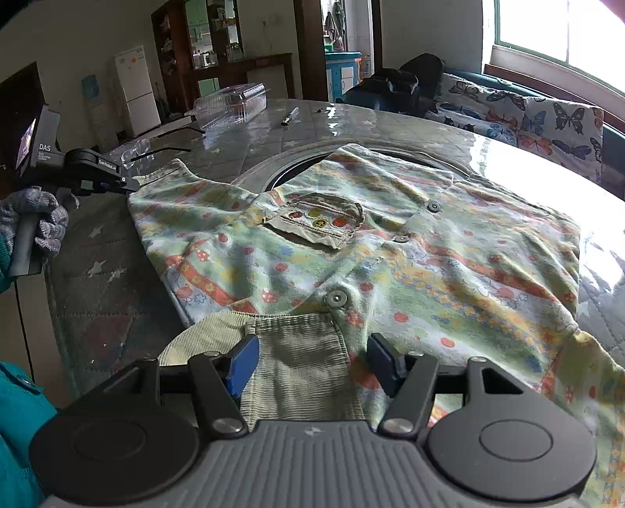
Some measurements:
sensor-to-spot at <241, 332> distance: 17.0 centimetres.
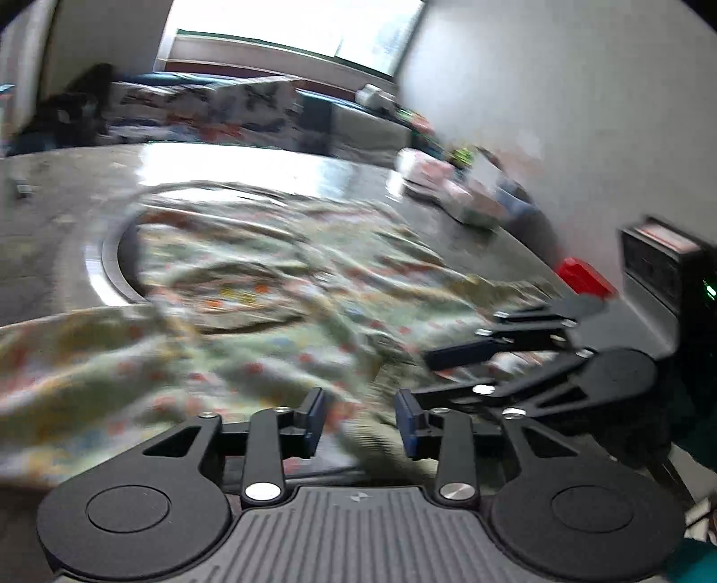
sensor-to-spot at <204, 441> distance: 7.7 centimetres.
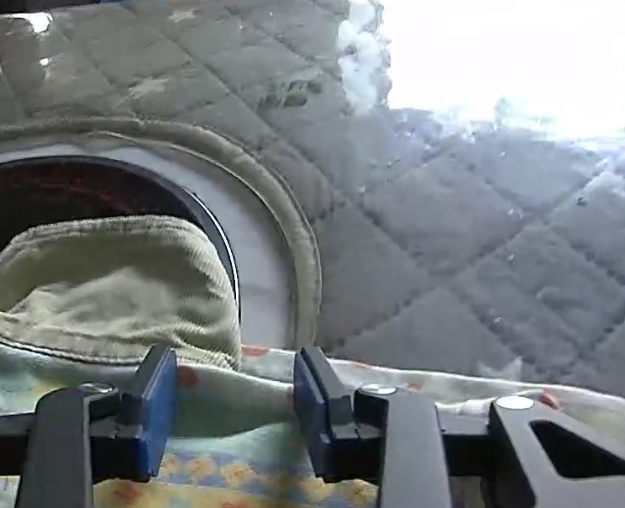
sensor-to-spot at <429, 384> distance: 16.7 centimetres.
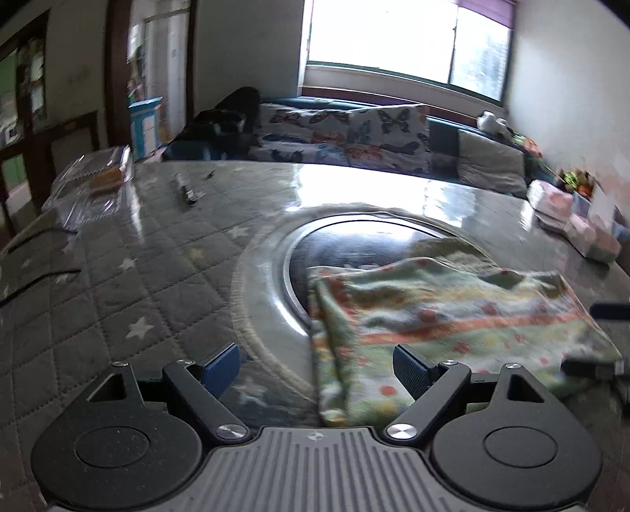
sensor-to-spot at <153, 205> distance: 36.5 centimetres.
